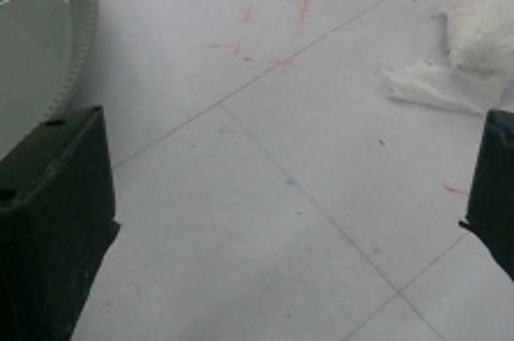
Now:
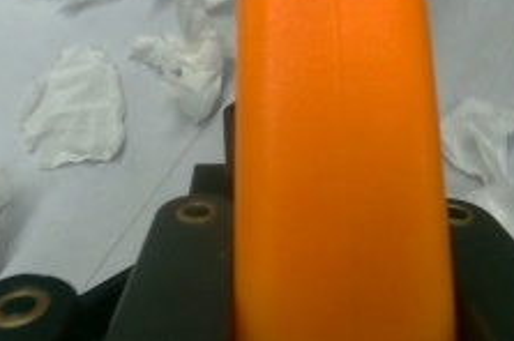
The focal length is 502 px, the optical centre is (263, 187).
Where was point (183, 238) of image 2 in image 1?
on the gripper
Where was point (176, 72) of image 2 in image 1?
out of view
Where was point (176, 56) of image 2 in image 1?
out of view
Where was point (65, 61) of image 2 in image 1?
out of view
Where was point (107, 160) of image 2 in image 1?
out of view
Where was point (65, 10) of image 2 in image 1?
out of view
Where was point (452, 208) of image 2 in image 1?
on the gripper
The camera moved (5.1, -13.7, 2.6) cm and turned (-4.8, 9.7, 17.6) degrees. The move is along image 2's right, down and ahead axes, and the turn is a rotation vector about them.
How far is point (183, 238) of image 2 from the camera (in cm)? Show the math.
Same point in image 1: it moves with the camera, so can't triangulate
Depth by eye ≈ 7.9 cm
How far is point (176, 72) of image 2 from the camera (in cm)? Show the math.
Same point in image 1: out of view, so can't triangulate
Depth by eye ≈ 20.1 cm
